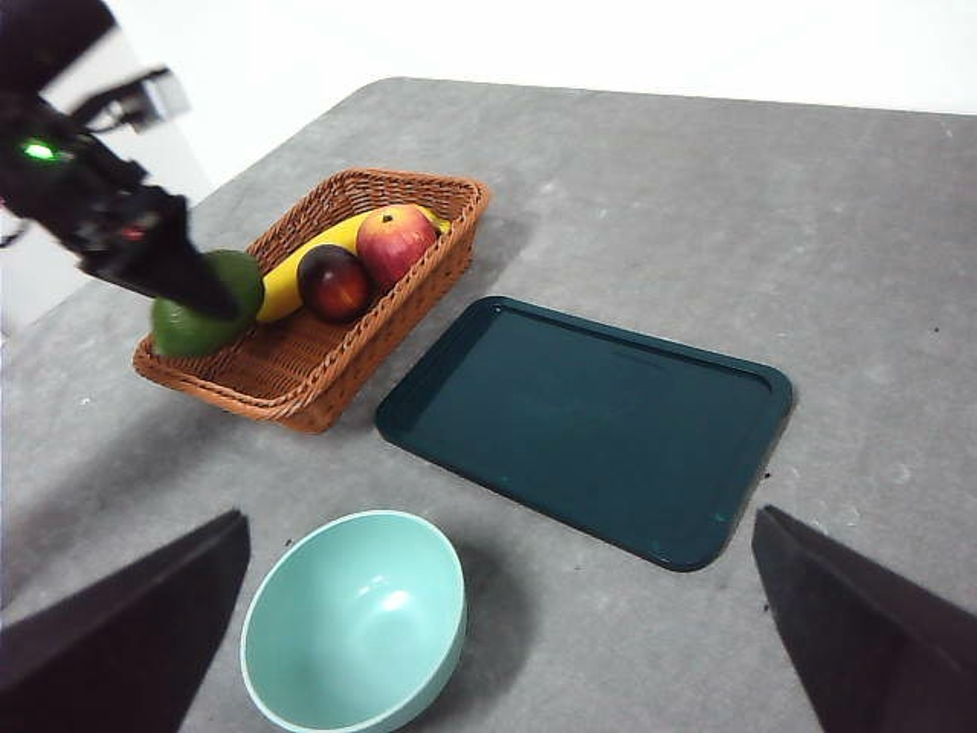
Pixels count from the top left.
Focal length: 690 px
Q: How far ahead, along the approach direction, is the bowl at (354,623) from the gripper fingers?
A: 213 mm or so.
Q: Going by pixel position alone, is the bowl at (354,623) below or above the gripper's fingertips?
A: The bowl at (354,623) appears below the gripper's fingertips in the picture.
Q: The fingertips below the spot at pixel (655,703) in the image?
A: No.
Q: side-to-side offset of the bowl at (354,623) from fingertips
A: 84 mm to the left, approximately.
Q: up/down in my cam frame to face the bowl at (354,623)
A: Nudge it down.
